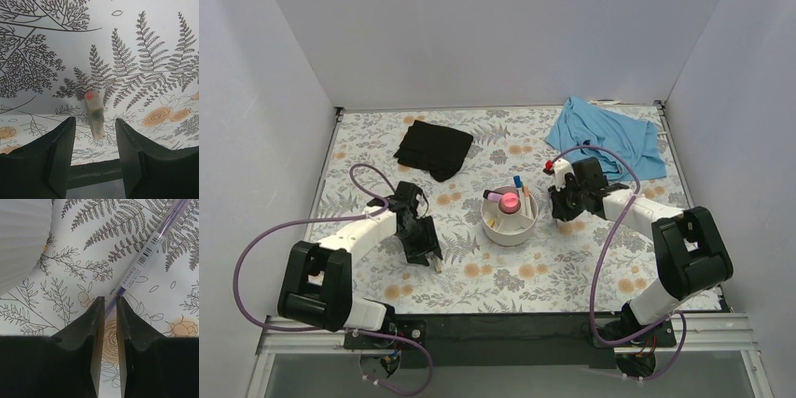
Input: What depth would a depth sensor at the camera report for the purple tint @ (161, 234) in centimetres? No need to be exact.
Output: I'd estimate 15 centimetres.
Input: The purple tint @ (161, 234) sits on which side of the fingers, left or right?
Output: Right, no doubt.
